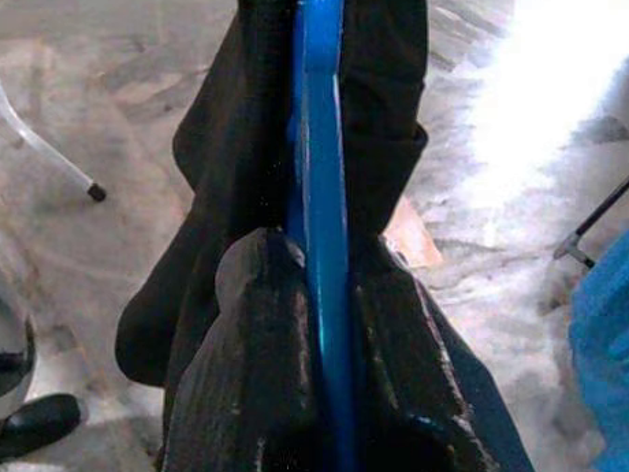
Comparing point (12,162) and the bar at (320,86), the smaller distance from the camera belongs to the bar at (320,86).
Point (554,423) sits 98 cm from the camera.
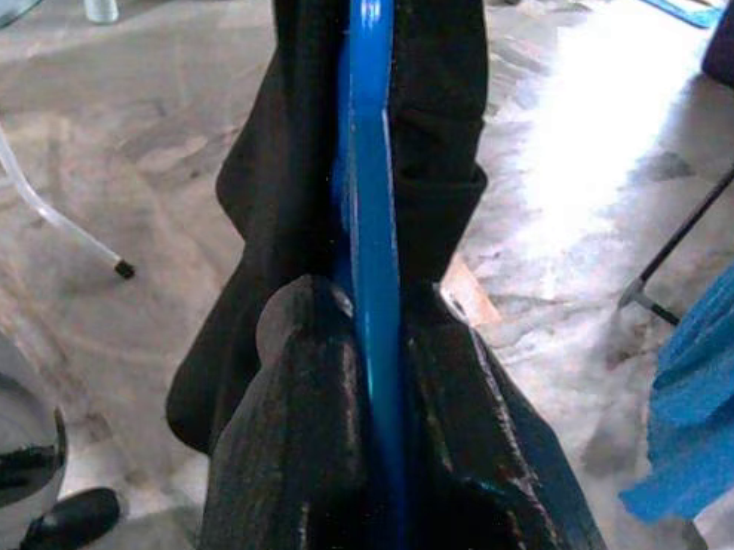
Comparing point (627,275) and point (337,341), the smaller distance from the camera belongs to point (337,341).
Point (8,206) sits 110 cm from the camera.
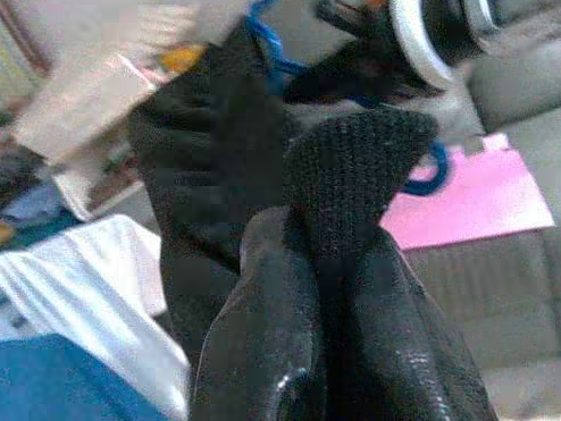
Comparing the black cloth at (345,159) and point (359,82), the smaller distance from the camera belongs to the black cloth at (345,159).
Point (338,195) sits 7 cm from the camera.
